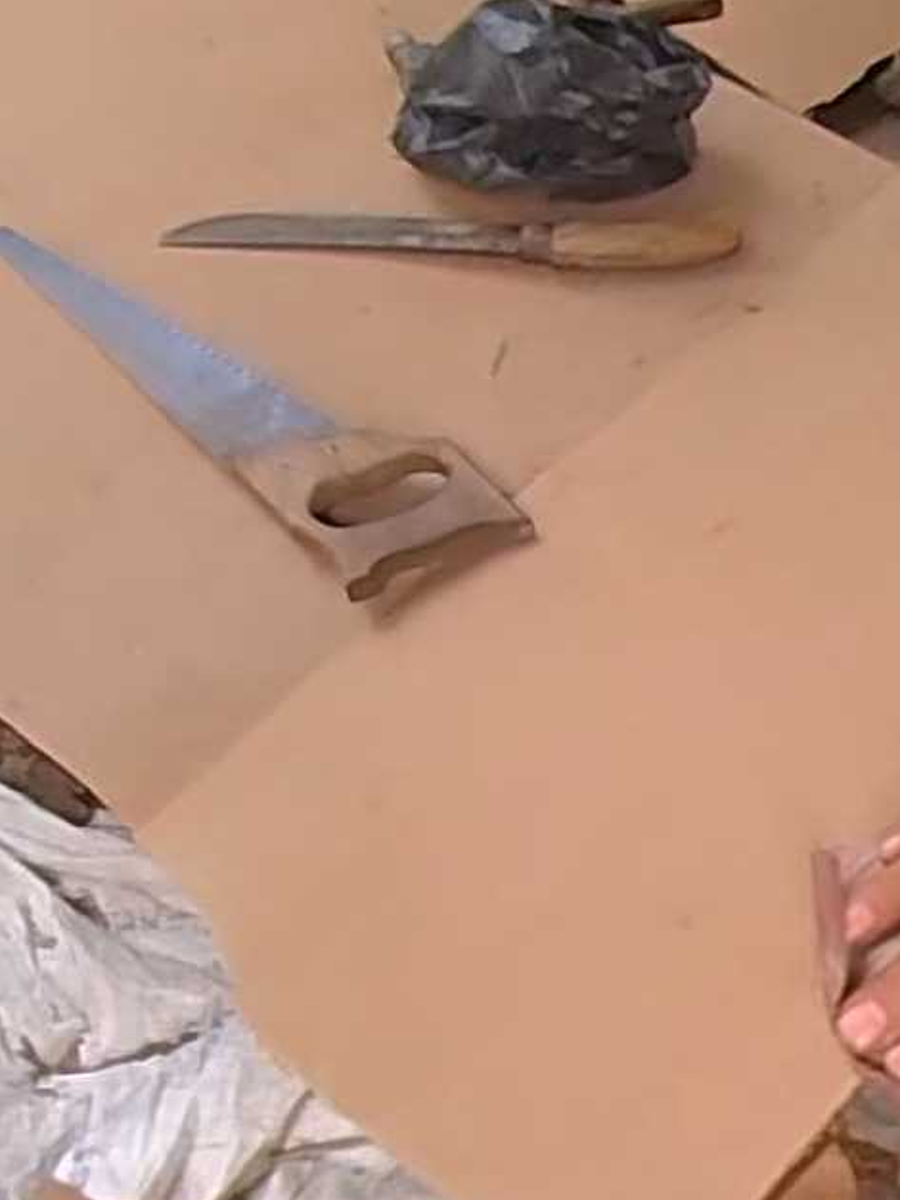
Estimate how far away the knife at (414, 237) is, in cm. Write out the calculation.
Edges: (160, 241), (740, 244)
Physical size parallel to the image plane ≈ 36.2 cm
Size in pixels = sqrt((740 - 160)^2 + (244 - 241)^2) = 580 px
Focal length ≈ 1340 px
Depth = focal length * physical size / size in pixels = 1340 * 36.2 / 580 = 83.6 cm
